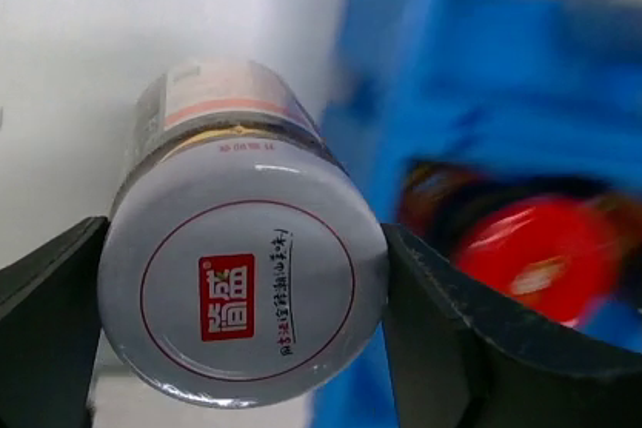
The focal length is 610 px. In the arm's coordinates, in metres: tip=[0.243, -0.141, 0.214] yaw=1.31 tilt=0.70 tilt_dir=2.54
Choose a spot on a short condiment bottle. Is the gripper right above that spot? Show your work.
Short condiment bottle: pixel (242, 271)
Going straight down, the gripper lands at: (243, 235)
Error right in the picture ≈ -0.007 m
Error up in the picture ≈ 0.003 m
Picture right, in the arm's axes = (cos(yaw), sin(yaw)) = (cos(1.31), sin(1.31)) = (0.258, 0.966)
Picture up, in the arm's axes = (-sin(yaw), cos(yaw)) = (-0.966, 0.258)
Move = error right * picture right + error up * picture up = -0.007 * (0.258, 0.966) + 0.003 * (-0.966, 0.258) = (-0.005, -0.006) m
Goal = tip + move = (0.243, -0.141) + (-0.005, -0.006) = (0.238, -0.147) m
Distance to move = sqrt((-0.005)^2 + (-0.006)^2) = 0.008 m
Lined up (within 0.02 m)? 0.008 < 0.02, so yes
